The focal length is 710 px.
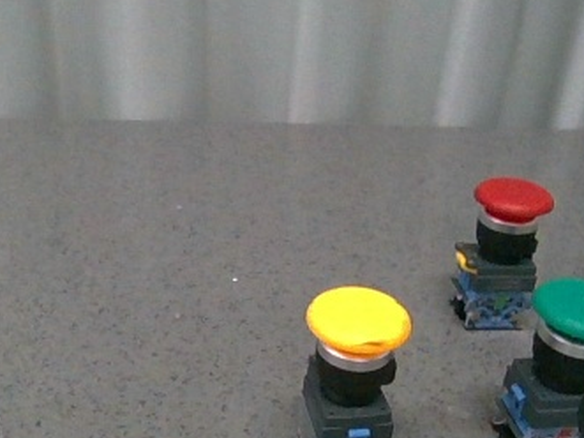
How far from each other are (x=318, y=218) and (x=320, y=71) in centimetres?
21.0

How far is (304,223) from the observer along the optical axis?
1.619ft

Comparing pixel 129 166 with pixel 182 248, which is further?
pixel 129 166

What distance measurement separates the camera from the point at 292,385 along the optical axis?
33.7 centimetres

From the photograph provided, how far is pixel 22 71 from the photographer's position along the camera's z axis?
64.9 cm

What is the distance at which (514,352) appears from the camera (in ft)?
1.236

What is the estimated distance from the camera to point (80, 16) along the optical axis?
2.099ft

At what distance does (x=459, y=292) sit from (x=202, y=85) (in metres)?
0.372

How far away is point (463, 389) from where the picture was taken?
0.346 meters

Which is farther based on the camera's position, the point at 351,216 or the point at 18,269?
the point at 351,216

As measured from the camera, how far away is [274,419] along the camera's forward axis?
0.315 metres

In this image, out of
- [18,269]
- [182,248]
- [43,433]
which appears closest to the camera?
[43,433]

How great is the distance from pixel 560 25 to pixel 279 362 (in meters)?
0.487

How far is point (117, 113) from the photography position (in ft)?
2.196

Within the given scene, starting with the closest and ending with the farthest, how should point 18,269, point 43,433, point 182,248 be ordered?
1. point 43,433
2. point 18,269
3. point 182,248

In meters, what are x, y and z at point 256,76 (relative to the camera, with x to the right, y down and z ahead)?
(-0.035, -0.133, 0.672)

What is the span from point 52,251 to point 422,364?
0.237 m

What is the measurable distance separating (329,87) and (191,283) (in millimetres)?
321

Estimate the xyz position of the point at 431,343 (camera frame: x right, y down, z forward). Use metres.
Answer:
(0.072, 0.065, 0.377)

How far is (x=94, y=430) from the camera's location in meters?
0.298

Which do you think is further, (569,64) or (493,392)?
(569,64)

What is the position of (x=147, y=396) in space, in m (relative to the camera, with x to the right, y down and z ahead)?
(-0.068, 0.083, 0.321)

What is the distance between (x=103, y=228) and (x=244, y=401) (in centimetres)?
19.6
